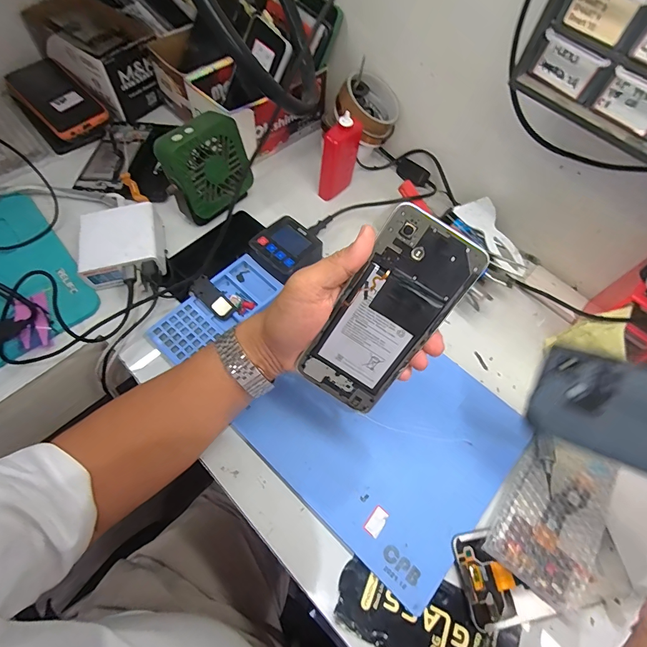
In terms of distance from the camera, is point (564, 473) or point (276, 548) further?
point (564, 473)

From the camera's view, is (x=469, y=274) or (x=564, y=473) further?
(x=564, y=473)

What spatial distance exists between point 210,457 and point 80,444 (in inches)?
4.46

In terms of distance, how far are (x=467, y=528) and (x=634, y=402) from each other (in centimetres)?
19.0

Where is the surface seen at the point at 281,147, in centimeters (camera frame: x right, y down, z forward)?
(-6.3, -26.9, 57.3)

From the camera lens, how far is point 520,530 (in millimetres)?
346

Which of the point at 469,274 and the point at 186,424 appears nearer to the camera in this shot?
the point at 469,274

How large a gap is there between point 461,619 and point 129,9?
2.630 feet

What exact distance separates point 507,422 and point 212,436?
0.30m

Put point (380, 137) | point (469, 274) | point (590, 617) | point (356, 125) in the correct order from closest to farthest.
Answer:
point (469, 274)
point (590, 617)
point (356, 125)
point (380, 137)

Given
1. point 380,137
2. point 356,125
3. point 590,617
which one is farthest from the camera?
point 380,137

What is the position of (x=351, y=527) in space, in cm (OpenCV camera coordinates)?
(2.6, 19.0, 35.0)

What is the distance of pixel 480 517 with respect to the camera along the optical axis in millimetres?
361

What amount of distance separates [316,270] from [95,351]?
30.9 centimetres

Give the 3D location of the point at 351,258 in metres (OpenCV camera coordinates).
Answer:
(0.020, -0.046, 0.269)

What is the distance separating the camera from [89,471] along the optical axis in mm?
311

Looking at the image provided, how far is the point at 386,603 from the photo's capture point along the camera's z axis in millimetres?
328

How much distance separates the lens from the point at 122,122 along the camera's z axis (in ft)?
1.86

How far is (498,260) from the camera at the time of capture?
46.4 centimetres

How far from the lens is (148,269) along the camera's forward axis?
1.386 feet

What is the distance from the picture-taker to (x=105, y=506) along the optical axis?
31.9 centimetres

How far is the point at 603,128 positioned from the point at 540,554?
14.18 inches

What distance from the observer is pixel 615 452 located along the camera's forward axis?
257 millimetres
